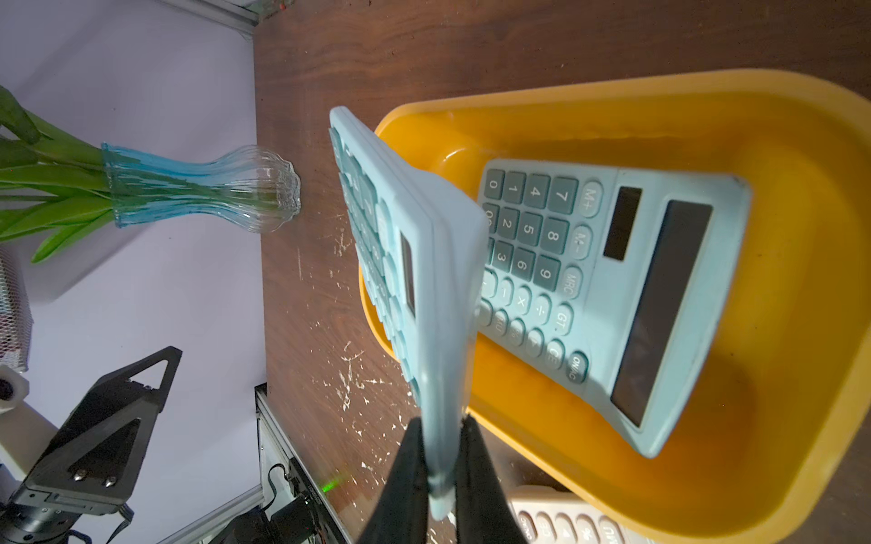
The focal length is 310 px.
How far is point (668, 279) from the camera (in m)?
0.13
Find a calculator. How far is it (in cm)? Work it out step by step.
Location: (615, 246)
Edges: (599, 413), (617, 167)
Size in pixels = √((617 − 599)² + (413 − 167)²) = 247 px
Actual size ≈ 11.5 cm
Depth = focal length × actual size / size in pixels = 310 × 11.5 / 247 = 14.4 cm
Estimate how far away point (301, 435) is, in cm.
58.3
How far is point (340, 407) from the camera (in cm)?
45.5
